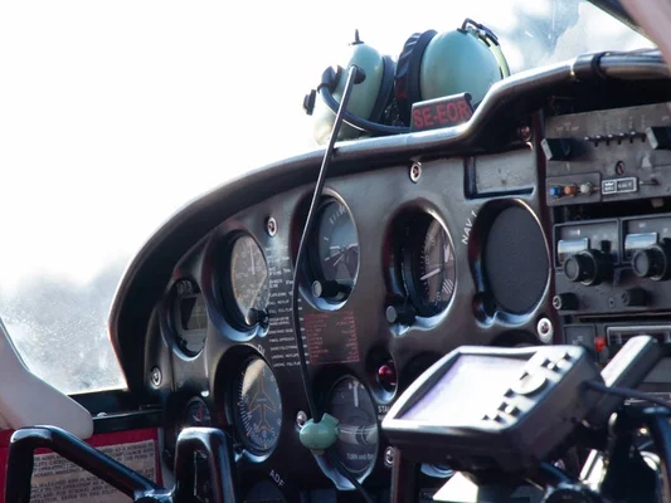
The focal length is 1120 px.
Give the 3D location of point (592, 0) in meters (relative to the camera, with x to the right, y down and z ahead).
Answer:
(0.45, -0.44, 1.96)

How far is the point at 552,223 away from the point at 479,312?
12.3 inches

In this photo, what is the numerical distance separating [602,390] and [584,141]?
104cm

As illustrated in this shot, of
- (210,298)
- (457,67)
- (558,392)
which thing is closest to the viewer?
(558,392)

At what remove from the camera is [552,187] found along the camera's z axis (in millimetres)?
2179

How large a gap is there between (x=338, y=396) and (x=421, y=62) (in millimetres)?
878

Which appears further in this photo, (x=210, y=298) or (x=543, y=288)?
(x=210, y=298)

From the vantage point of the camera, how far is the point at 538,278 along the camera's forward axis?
7.60ft

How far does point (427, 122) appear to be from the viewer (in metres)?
2.52

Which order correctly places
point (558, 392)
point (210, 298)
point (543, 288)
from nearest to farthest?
point (558, 392) → point (543, 288) → point (210, 298)

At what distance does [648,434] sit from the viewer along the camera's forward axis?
1227 millimetres

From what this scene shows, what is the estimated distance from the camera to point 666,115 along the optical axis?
1.97m

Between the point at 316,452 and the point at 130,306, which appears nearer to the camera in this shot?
the point at 316,452

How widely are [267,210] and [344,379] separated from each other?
0.51 metres

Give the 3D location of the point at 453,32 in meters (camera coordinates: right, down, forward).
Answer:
(0.29, -0.54, 2.77)

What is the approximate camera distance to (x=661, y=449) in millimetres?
1169

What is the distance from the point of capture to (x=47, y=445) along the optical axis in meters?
2.07

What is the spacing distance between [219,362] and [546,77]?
1451 mm

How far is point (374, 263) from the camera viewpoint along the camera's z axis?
2.67 m

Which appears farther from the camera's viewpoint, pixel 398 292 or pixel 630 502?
pixel 398 292

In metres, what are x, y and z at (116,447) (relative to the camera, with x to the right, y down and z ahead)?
(-0.64, 0.57, 3.26)

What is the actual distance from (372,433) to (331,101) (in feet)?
2.71

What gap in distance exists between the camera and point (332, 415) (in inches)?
114
